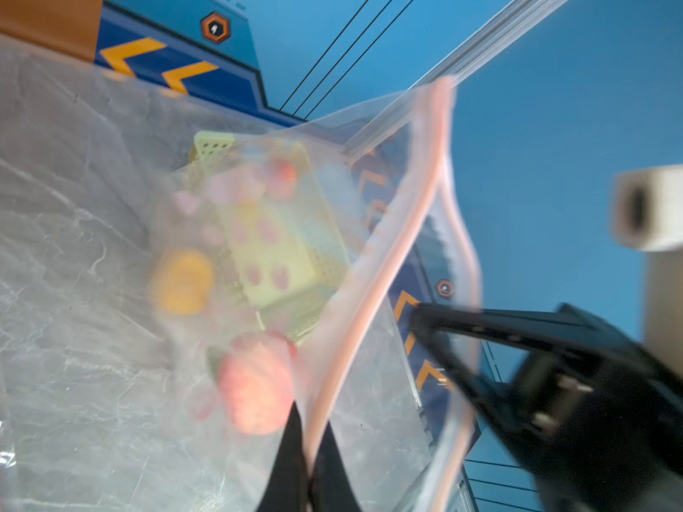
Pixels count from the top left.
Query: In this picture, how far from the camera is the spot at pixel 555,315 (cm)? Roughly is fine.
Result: 17 centimetres
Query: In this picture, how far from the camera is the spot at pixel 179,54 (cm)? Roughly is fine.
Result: 42 centimetres
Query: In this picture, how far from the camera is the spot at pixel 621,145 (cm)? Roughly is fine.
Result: 51 centimetres
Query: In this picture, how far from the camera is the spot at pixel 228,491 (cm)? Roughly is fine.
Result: 33 centimetres
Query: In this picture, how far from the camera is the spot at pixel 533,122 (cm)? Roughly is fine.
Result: 58 centimetres
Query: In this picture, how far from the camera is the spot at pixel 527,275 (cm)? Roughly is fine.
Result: 60 centimetres
